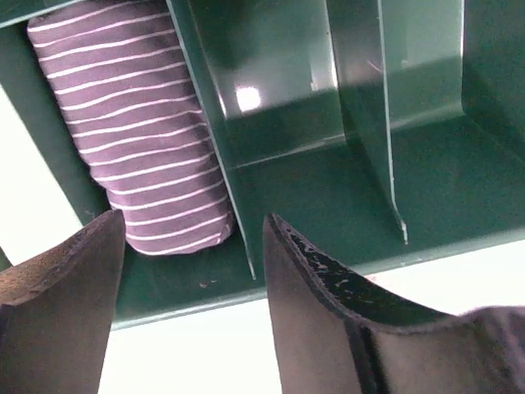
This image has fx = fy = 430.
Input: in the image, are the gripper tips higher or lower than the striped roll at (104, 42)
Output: lower
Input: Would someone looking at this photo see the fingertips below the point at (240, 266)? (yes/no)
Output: no
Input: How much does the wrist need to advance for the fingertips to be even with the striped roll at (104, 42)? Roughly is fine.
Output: 4 centimeters
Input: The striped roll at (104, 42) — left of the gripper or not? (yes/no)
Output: yes
